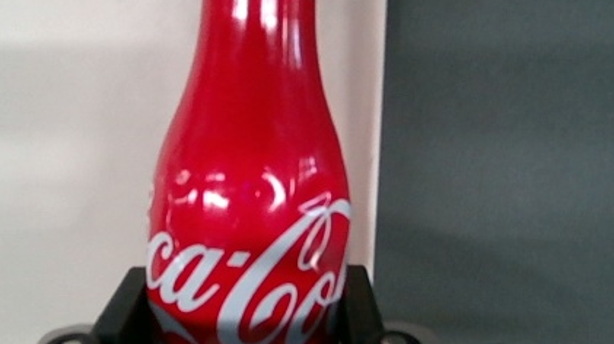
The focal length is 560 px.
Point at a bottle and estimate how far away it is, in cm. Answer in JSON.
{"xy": [250, 194], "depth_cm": 11.0}
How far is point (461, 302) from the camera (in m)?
0.206
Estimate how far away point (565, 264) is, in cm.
20.1
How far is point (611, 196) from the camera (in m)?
0.196
